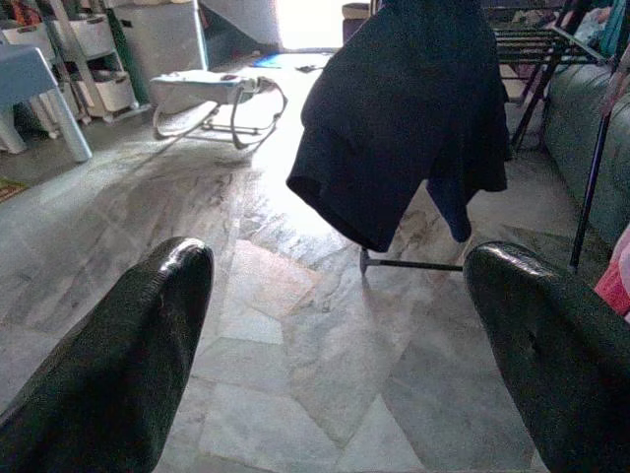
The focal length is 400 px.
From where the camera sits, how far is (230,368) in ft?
3.00

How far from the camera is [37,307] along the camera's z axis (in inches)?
43.11

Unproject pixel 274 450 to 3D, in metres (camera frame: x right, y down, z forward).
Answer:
(-0.087, 0.418, 0.775)

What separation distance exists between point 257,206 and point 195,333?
1362mm

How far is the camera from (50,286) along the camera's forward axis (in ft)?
3.81

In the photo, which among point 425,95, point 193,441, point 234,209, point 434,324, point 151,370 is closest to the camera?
point 151,370

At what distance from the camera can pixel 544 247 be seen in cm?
118.5

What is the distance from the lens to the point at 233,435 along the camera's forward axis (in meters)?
0.80

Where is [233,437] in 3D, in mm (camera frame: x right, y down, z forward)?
(-170, 403, 797)

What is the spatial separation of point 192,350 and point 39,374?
0.04m

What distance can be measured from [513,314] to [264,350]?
92.2 centimetres

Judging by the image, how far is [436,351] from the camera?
3.037ft

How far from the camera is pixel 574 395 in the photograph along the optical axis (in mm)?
63

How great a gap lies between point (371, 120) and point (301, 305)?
0.71 m

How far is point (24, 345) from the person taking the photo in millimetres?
994

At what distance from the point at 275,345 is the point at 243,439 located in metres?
0.22

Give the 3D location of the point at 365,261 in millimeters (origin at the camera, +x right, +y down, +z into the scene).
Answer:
(131, 72, 1120)

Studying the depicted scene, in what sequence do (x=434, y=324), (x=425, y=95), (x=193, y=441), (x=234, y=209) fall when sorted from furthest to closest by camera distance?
(x=234, y=209)
(x=434, y=324)
(x=193, y=441)
(x=425, y=95)

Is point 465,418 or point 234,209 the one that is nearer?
point 465,418

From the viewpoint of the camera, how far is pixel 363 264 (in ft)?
3.70

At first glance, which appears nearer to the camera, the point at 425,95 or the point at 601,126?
the point at 425,95

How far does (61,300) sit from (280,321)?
24.90 inches

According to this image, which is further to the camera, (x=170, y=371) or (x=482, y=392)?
(x=482, y=392)
